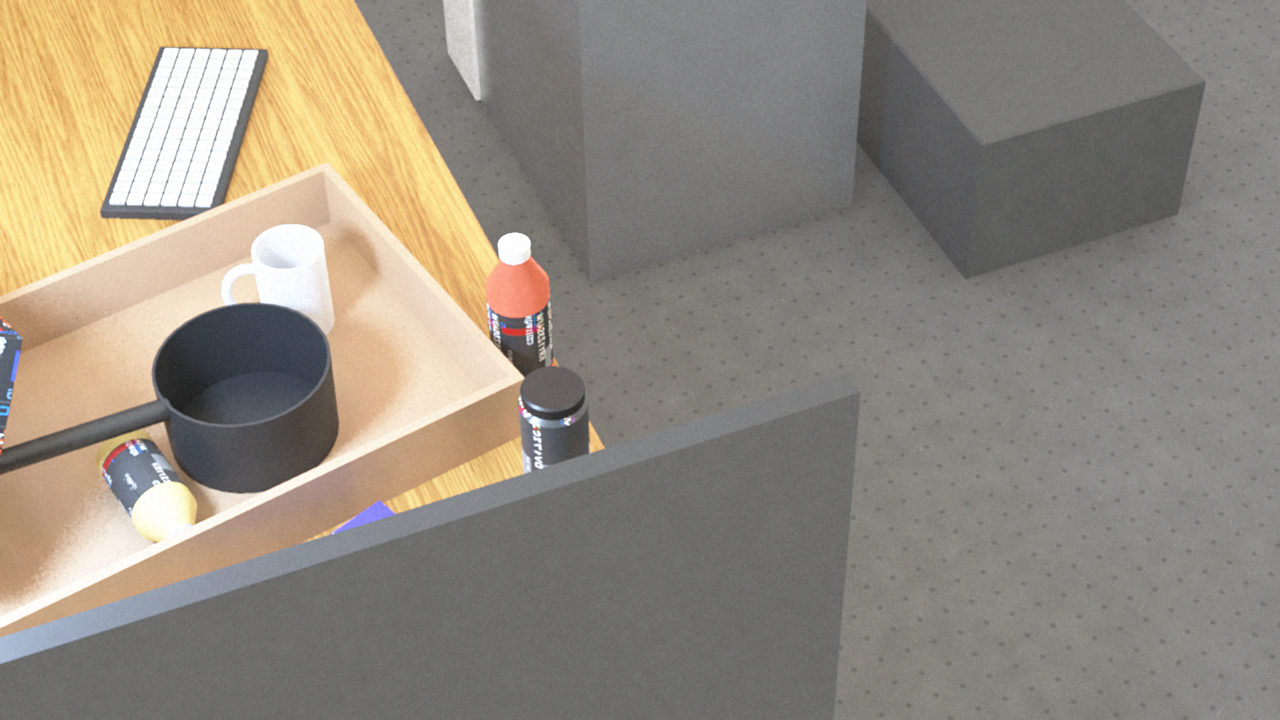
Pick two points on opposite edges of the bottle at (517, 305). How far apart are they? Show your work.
Physical size: about 6.0 cm
Endpoints: (487, 308), (549, 303)
Size in the image = sqrt((549 - 487)^2 + (308 - 303)^2) = 62 px
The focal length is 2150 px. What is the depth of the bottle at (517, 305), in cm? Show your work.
Distance = focal length * physical size / size in the image = 2150 * 6.0 / 62 = 208.1 cm
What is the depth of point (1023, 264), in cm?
336.6
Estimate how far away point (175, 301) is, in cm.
224.9
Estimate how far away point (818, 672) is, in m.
1.641
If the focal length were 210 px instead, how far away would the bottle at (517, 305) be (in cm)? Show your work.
Distance = focal length * physical size / size in the image = 210 * 6.0 / 62 = 20.3 cm
